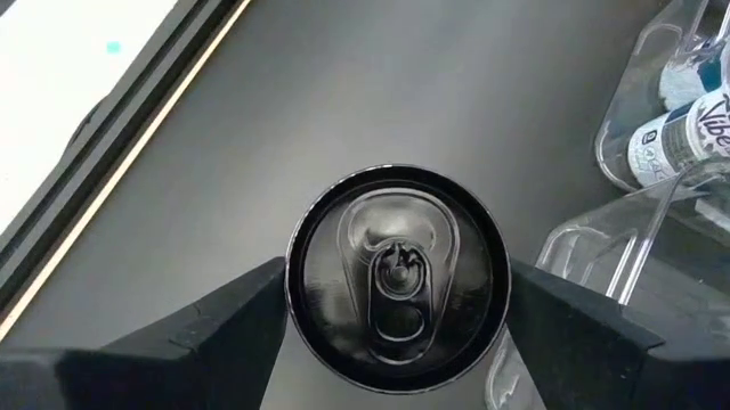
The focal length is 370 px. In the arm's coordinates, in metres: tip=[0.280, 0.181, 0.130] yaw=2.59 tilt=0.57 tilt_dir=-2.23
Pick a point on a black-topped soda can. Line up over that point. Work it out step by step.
Black-topped soda can: pixel (397, 271)
Spot straight below the gripper: (402, 273)
Gap right in the picture: about -0.004 m
Gap up in the picture: about 0.000 m
Picture right, in the arm's axes = (cos(yaw), sin(yaw)) = (cos(2.59), sin(2.59)) = (-0.852, 0.524)
Picture up, in the arm's axes = (-sin(yaw), cos(yaw)) = (-0.524, -0.852)
Move = gap right * picture right + gap up * picture up = -0.004 * (-0.852, 0.524) + 0.000 * (-0.524, -0.852) = (0.003, -0.002) m
Goal = tip + move = (0.280, 0.181) + (0.003, -0.002) = (0.283, 0.179) m
Distance to move = sqrt(0.003^2 + (-0.002)^2) = 0.004 m
Lined up before the move (within 0.02 m)? 0.004 < 0.02, so yes
